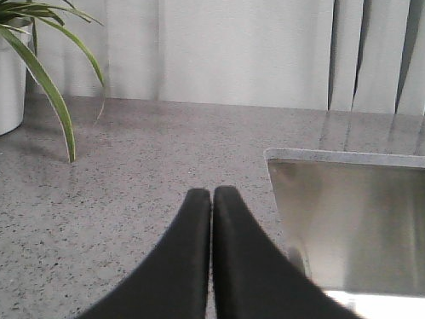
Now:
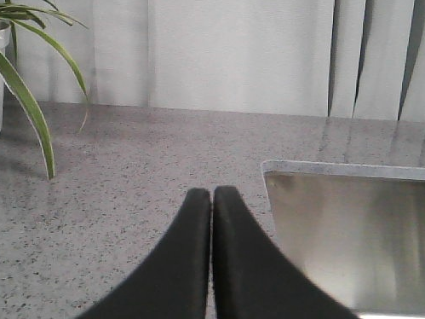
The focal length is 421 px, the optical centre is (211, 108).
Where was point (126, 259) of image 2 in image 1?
[143, 229]
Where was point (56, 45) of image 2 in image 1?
[76, 40]
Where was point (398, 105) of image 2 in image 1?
[394, 99]
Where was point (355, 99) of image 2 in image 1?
[354, 93]
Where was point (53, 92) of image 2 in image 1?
[68, 86]
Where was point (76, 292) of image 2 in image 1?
[100, 255]
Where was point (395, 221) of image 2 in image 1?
[389, 205]
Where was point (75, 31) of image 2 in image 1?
[91, 28]
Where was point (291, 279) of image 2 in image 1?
on the gripper
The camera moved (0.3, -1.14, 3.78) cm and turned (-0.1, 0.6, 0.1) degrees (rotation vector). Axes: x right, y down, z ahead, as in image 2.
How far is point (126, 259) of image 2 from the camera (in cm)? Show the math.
Same point in image 1: (143, 229)
Lens distortion: small
With the camera's turn undone = (143, 229) rotated by (0.1, -0.6, -0.1) degrees = (139, 229)
Disparity in y = 229 - 259 = -30 px
Pixels from centre = 229 - 108 = 121 px
Depth = (focal length * move down - pixels from centre * move ahead) / disparity = (421 * (-1.14) - 121 * 3.78) / (-30) = (-479.94 - 457.38) / (-30) = -937.32 / (-30) = 31.2 cm
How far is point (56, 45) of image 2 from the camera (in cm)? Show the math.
Same point in image 1: (76, 40)
Lens distortion: small
With the camera's turn undone = (76, 40) rotated by (0.1, -0.6, -0.1) degrees = (71, 39)
Disparity in x = 71 - 56 = 15 px
Pixels from centre = 71 - 211 = -140 px
Depth = (focal length * move right - pixels from centre * move ahead) / disparity = (421 * 0.3 - (-140) * 3.78) / 15 = (126.3 - (-529.2)) / 15 = 655.5 / 15 = 43.7 cm
